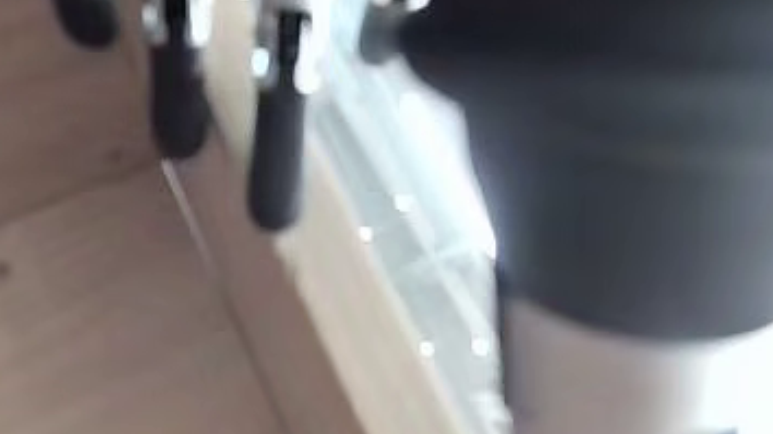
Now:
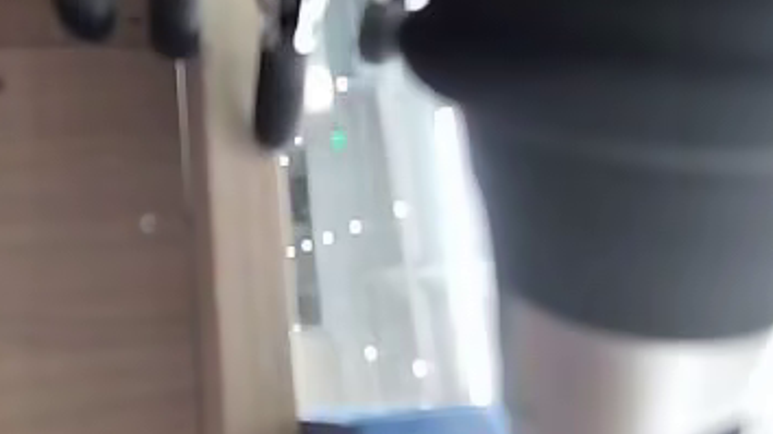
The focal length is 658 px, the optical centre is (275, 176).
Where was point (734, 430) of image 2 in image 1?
on the gripper
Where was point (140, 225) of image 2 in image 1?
[197, 350]
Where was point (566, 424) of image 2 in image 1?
on the gripper
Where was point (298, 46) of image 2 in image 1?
moved
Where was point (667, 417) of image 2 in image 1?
on the gripper
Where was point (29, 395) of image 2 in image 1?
out of view
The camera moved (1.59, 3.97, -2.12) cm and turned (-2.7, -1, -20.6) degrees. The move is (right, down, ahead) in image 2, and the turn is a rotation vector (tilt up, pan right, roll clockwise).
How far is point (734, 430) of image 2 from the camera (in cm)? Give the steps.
Same point in image 1: it moves with the camera, so can't triangulate
Estimated depth ≈ 6.4 cm
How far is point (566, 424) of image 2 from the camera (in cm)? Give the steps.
Same point in image 1: it moves with the camera, so can't triangulate
Estimated depth ≈ 6.7 cm
